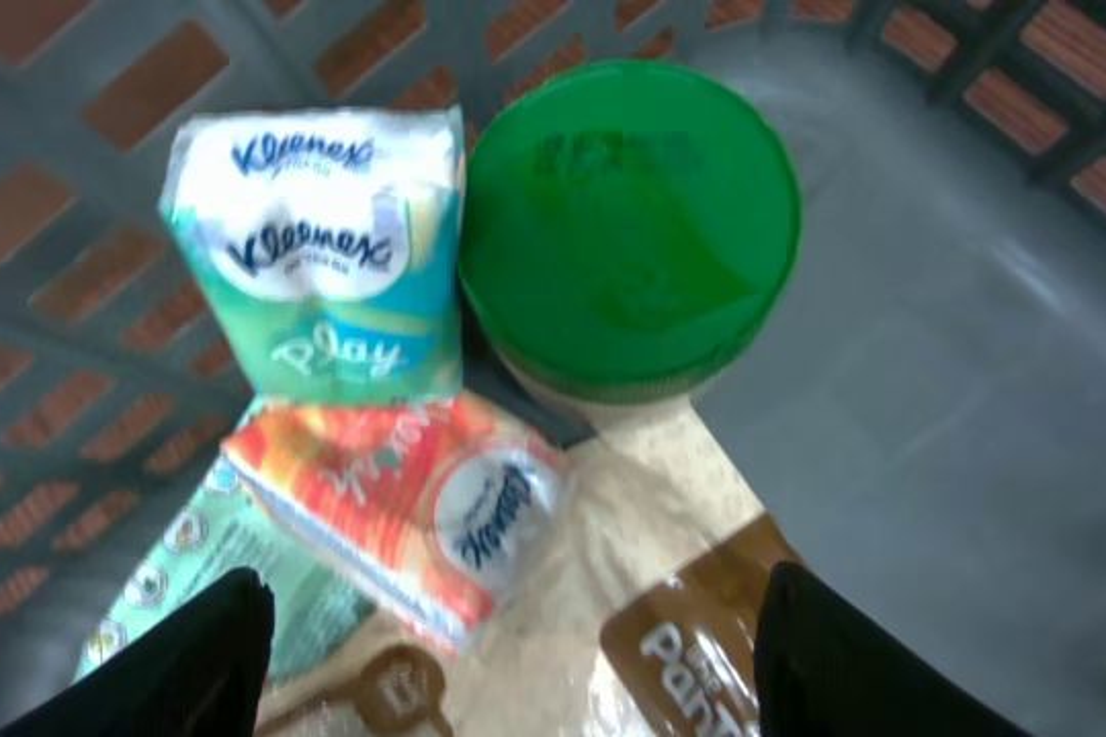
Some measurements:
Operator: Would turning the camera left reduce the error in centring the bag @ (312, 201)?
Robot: yes
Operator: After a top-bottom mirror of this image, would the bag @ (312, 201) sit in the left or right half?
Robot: left
